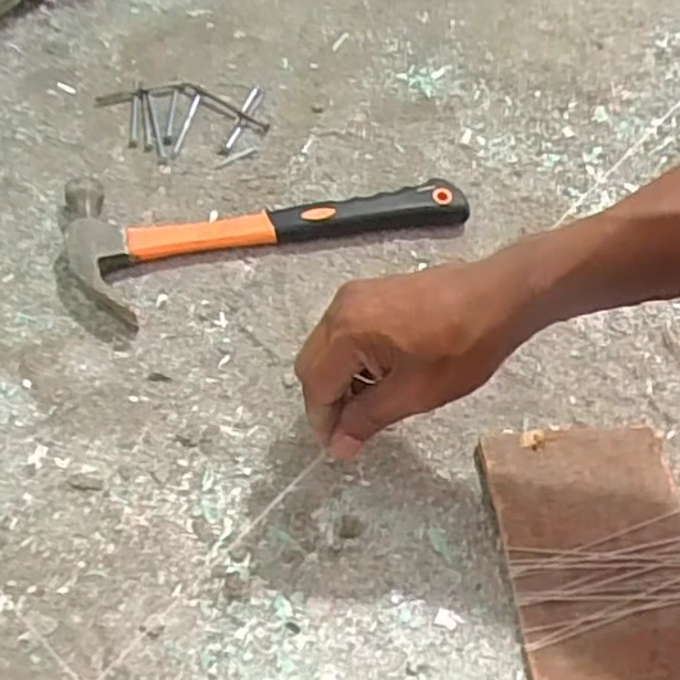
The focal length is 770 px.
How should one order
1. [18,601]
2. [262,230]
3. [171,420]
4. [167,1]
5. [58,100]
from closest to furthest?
[18,601] < [171,420] < [262,230] < [58,100] < [167,1]

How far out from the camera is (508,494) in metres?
0.488

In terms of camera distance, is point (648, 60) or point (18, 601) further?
point (648, 60)

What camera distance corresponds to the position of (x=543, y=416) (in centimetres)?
52.8

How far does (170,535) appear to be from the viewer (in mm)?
467

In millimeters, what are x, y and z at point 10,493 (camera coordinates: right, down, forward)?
(-205, 96, 472)

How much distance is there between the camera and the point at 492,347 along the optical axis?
391 mm

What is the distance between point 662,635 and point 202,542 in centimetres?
27.8

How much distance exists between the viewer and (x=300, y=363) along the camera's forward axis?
1.413 ft

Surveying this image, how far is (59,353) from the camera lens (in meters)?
0.518

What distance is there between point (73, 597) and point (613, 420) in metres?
0.368

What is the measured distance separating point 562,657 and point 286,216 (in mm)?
341

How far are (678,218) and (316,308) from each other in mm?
261

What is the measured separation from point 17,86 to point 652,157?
0.525 metres

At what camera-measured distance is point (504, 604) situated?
0.467 metres

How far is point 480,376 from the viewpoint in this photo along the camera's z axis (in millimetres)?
403

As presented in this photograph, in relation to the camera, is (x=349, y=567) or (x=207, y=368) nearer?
(x=349, y=567)

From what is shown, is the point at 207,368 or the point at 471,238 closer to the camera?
the point at 207,368

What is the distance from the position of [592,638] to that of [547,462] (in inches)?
4.24

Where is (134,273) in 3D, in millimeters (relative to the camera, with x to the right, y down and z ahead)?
(-148, -48, 548)

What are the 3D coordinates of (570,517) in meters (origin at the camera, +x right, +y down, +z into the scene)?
(0.143, 0.111, 0.483)

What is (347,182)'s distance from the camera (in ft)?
1.989

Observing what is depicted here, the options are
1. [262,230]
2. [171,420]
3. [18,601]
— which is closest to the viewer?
[18,601]
